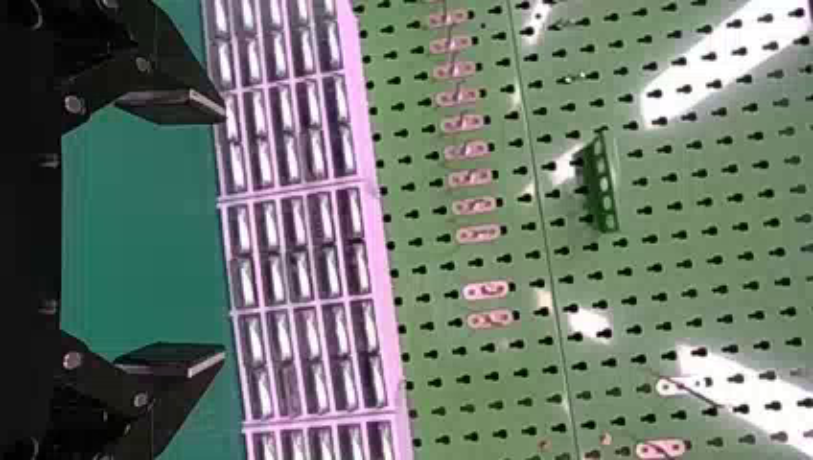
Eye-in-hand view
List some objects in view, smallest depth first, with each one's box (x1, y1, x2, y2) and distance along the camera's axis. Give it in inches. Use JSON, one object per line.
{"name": "green pegboard", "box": [63, 0, 244, 460], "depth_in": 18.0}
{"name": "green plastic bracket", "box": [575, 132, 619, 234], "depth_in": 26.7}
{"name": "green pegboard", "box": [357, 0, 813, 460], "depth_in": 27.8}

